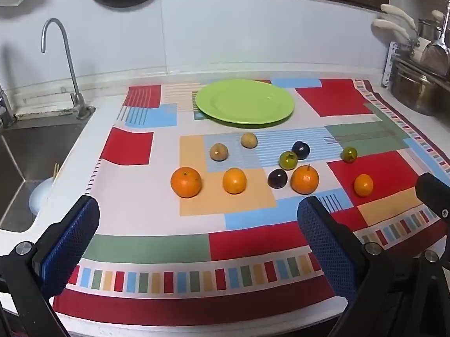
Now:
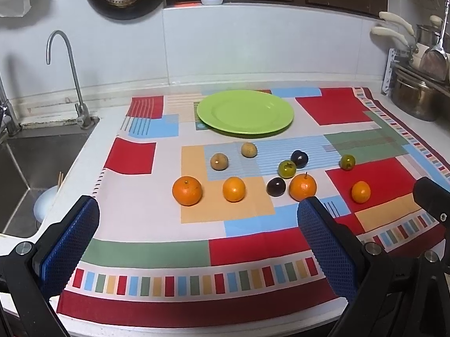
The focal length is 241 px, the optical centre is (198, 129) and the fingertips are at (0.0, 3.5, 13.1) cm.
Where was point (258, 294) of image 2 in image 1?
[260, 290]
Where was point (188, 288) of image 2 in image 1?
[188, 285]
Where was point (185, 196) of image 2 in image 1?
[184, 187]
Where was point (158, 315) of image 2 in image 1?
[157, 312]
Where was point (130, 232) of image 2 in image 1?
[128, 226]
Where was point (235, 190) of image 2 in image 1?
[235, 182]
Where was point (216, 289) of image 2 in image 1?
[216, 285]
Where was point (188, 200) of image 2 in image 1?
[187, 192]
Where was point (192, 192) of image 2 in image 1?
[191, 184]
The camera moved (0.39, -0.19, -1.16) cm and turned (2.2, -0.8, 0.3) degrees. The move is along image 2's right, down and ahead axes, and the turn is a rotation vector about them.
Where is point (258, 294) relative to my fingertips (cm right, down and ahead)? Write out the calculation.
Same point in image 1: (260, 290)
Lens distortion: too large to triangulate
Estimated depth ≈ 20.0 cm
Right of the camera ≈ 6.2 cm
Down from the camera ≈ 17.0 cm
From the fingertips = (right, down, depth) - fingertips = (6.2, 17.0, 20.0) - (0.0, 3.5, 13.1) = (6.2, 13.5, 6.9) cm
Between the fingers? no
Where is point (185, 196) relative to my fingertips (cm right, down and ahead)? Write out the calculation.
Same point in image 1: (184, 187)
Lens distortion: small
Corrected for the turn = (184, 187) rotated by (-2.2, 0.8, -0.3) degrees = (188, 197)
Shift in x = 188 - 185 = 3 px, too small to triangulate
Estimated depth ≈ 30.8 cm
Right of the camera ≈ -1.7 cm
Down from the camera ≈ 8.8 cm
From the fingertips = (right, down, depth) - fingertips = (-1.7, 8.8, 30.8) - (0.0, 3.5, 13.1) = (-1.7, 5.3, 17.7) cm
Between the fingers? no
